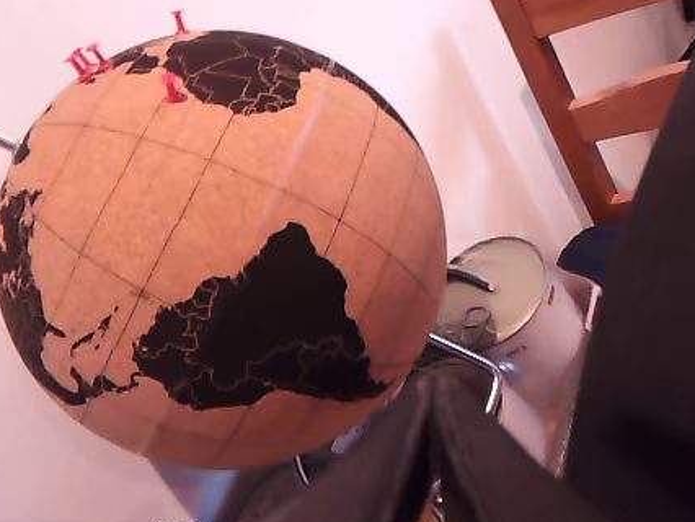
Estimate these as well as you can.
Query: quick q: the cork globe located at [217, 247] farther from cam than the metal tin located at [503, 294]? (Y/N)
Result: N
